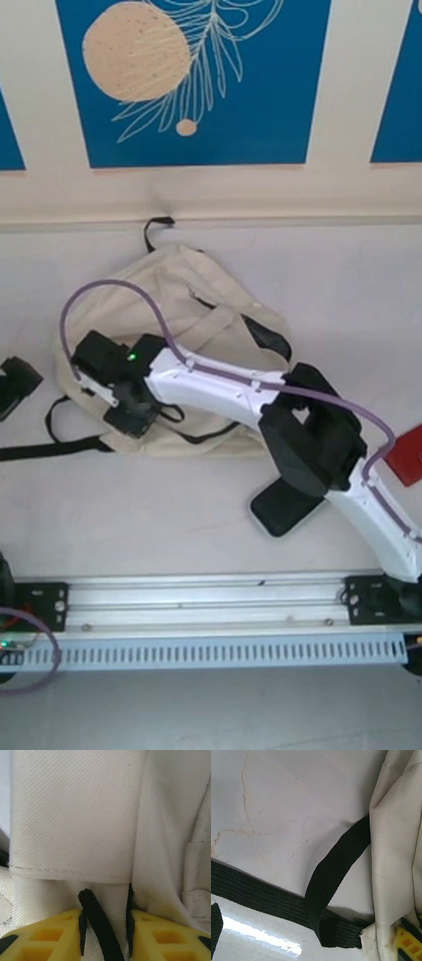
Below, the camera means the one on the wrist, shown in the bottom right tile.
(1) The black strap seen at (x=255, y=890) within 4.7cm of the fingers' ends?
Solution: no
